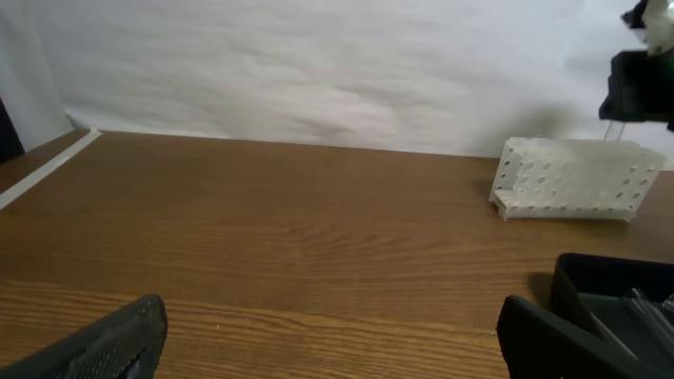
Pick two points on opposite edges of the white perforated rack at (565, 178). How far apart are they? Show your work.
True size: about 10.0 cm
Edge pixels: (576, 217), (577, 140)
Size in the image = sqrt((577 - 576)^2 + (217 - 140)^2) = 77 px
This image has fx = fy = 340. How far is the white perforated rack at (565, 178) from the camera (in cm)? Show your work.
Depth = focal length * true size / size in the image = 340 * 10.0 / 77 = 44.2 cm
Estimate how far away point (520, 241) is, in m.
0.406
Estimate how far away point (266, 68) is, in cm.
58.8
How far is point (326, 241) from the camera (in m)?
0.396
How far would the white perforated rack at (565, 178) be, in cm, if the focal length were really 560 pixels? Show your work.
Depth = focal length * true size / size in the image = 560 * 10.0 / 77 = 72.7 cm
